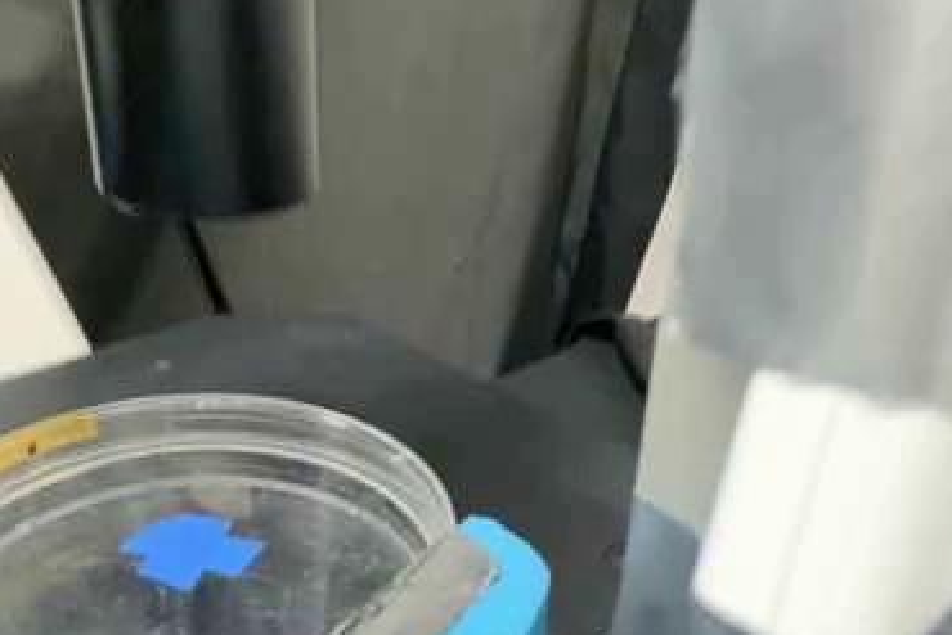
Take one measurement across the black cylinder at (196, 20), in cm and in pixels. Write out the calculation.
Real span ≈ 4.4 cm
Endpoints: (76, 23), (313, 19)
Apparent span = √((313 - 76)² + (23 - 19)²) = 237 px
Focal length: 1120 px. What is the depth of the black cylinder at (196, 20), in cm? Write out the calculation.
Distance from the camera = focal length × real span / apparent span = 1120 × 4.4 / 237 = 20.8 cm
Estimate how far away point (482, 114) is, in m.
1.073
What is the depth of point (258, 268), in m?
1.062
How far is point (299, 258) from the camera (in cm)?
106.8
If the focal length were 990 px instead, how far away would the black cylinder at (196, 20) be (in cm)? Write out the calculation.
Distance from the camera = focal length × real span / apparent span = 990 × 4.4 / 237 = 18.4 cm
